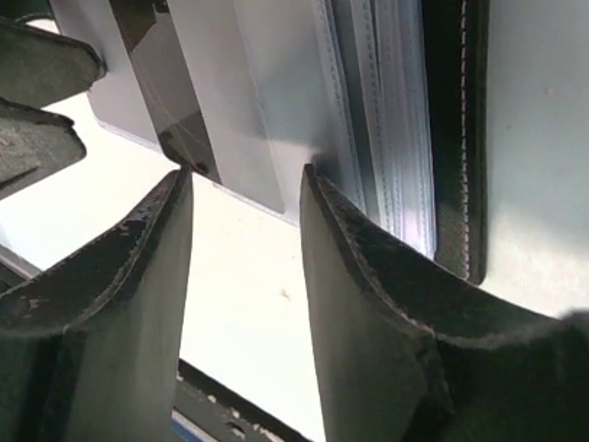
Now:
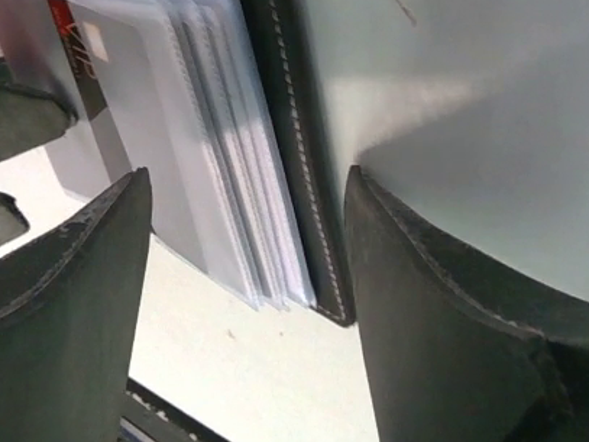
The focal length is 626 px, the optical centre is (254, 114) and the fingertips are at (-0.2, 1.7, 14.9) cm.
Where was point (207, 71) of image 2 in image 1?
out of view
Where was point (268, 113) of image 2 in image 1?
[421, 22]
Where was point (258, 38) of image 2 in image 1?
out of view
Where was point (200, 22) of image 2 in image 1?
out of view
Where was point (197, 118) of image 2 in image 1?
[322, 26]
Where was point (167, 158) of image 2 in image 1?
[244, 88]
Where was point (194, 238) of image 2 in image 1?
[274, 184]
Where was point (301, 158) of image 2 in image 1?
[461, 79]
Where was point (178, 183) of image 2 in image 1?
[258, 120]
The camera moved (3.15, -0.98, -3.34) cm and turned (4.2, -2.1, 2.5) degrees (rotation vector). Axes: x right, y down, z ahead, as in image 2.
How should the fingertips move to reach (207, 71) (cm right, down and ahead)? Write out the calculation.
Same point in image 1: out of view, so can't triangulate
Estimated depth ≈ 14.6 cm
Right of the camera = (x - centre x) · depth / focal length = (207 - 254) · 14.6 / 626 = -1.1 cm
Down from the camera = (y - centre y) · depth / focal length = (71 - 114) · 14.6 / 626 = -1.0 cm
Offset = (right, down, depth) - fingertips = (-1.1, -1.0, 14.6) - (-0.2, 1.7, 14.9) = (-0.9, -2.7, -0.3) cm
Between the fingers? no
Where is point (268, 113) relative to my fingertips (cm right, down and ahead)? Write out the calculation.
Same point in image 1: (421, 22)
Lens distortion: small
Corrected for the turn = (421, 22) rotated by (-4.2, 2.1, -2.5) degrees = (441, 60)
Disparity in x = 441 - 268 = 173 px
Pixels from centre = 441 - 254 = 187 px
Depth = (focal length · move right - pixels from centre · move ahead) / disparity = (626 · 3.15 - 187 · (-3.34)) / 173 = (1971.9 - (-624.58)) / 173 = 2596.48 / 173 = 15.0 cm
Right of the camera = (x - centre x) · depth / focal length = (268 - 254) · 15.0 / 626 = 0.3 cm
Down from the camera = (y - centre y) · depth / focal length = (113 - 114) · 15.0 / 626 = 0.0 cm
Offset = (right, down, depth) - fingertips = (0.3, 0.0, 15.0) - (-0.2, 1.7, 14.9) = (0.5, -1.7, 0.1) cm
Between the fingers? maybe
